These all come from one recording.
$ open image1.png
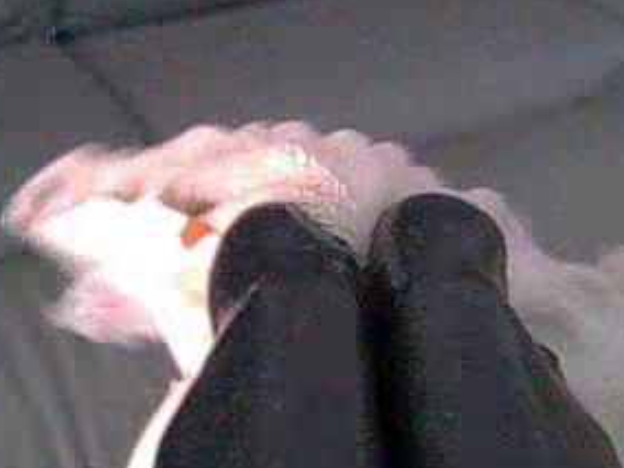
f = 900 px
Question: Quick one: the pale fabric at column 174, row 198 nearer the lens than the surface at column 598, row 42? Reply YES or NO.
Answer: YES

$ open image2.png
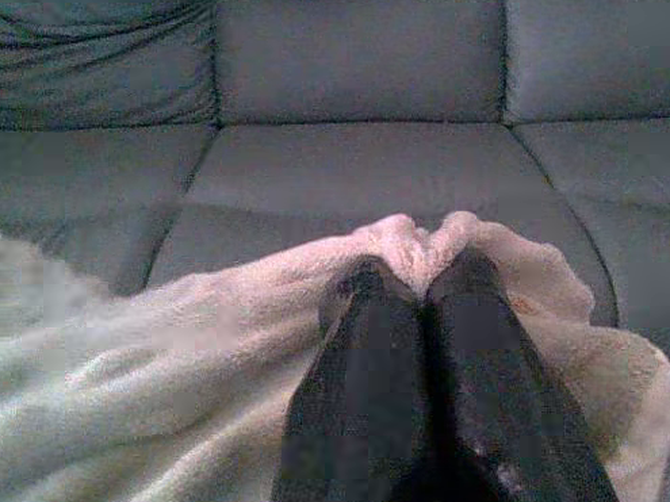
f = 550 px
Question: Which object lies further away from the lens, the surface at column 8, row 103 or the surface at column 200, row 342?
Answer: The surface at column 8, row 103

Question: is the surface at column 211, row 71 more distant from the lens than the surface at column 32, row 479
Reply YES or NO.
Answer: YES

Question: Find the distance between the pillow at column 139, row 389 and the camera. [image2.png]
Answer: 107 mm

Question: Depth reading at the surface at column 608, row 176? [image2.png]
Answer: 818 mm

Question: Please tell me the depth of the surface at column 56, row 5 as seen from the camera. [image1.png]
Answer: 906 mm

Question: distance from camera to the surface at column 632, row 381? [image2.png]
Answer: 93 mm

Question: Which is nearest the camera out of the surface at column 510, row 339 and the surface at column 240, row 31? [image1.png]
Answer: The surface at column 510, row 339

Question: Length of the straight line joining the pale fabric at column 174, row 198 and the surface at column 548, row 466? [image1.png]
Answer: 81 mm

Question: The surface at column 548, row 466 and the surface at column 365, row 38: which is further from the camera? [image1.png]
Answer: The surface at column 365, row 38

